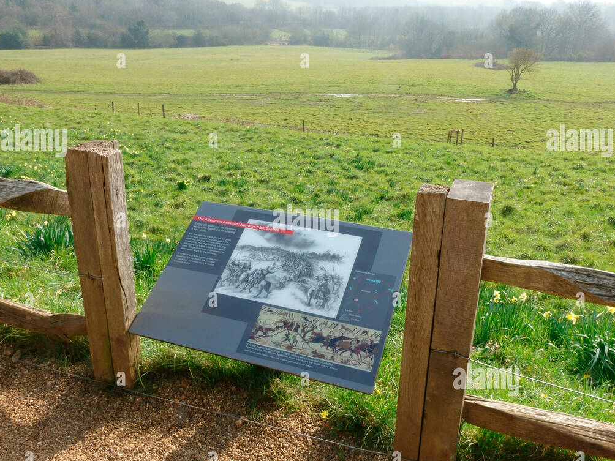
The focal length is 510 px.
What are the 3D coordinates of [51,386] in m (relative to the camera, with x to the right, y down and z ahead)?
(-1.73, 1.06, 3.43)

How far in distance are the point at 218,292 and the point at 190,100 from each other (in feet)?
184

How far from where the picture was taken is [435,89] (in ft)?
217

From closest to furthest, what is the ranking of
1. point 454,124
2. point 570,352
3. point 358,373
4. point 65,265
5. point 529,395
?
point 358,373 → point 529,395 → point 570,352 → point 65,265 → point 454,124

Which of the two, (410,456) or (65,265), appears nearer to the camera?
(410,456)

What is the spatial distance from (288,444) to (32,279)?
128 inches

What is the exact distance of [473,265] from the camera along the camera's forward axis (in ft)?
7.42

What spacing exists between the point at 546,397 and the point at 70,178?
3178mm

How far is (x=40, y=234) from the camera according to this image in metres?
5.59

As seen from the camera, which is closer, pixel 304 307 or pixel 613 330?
pixel 304 307

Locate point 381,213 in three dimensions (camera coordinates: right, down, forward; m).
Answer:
(1.88, -0.42, 13.16)

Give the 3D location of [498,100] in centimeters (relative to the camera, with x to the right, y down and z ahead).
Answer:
(2127, -1452, 5799)

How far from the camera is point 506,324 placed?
439 centimetres

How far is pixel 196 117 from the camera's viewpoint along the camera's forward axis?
3852cm

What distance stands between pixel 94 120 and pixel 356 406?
24379mm

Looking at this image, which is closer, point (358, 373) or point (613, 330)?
point (358, 373)

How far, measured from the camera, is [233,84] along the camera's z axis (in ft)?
223

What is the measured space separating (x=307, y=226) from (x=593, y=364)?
2488 millimetres

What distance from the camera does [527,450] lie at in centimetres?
276

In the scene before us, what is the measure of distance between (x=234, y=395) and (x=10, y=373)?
163 cm

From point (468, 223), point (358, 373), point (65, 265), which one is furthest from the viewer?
point (65, 265)

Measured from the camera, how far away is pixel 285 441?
2939mm

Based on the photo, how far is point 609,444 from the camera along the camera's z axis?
2.33 m
